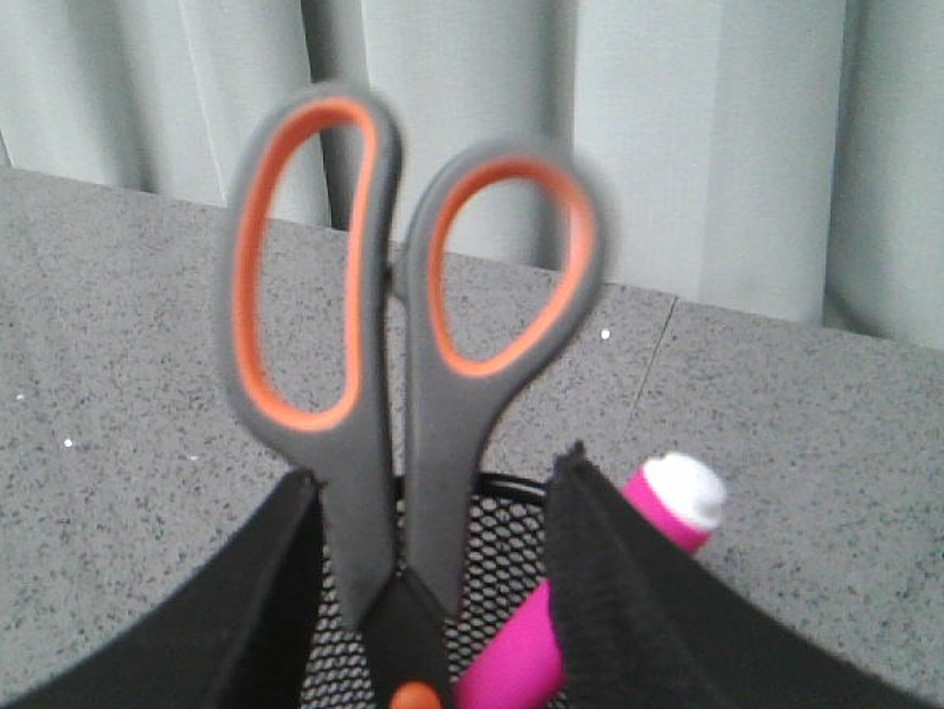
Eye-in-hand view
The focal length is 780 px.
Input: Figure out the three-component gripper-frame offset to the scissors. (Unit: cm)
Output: right by 0.4 centimetres, then up by 0.2 centimetres, then forward by 3.7 centimetres
